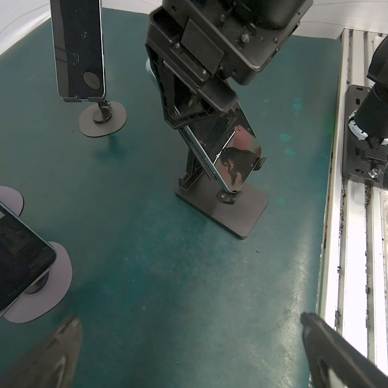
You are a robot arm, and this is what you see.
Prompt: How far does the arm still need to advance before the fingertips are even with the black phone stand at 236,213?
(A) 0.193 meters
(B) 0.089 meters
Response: A

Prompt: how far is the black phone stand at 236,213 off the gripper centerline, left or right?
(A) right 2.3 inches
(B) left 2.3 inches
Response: A

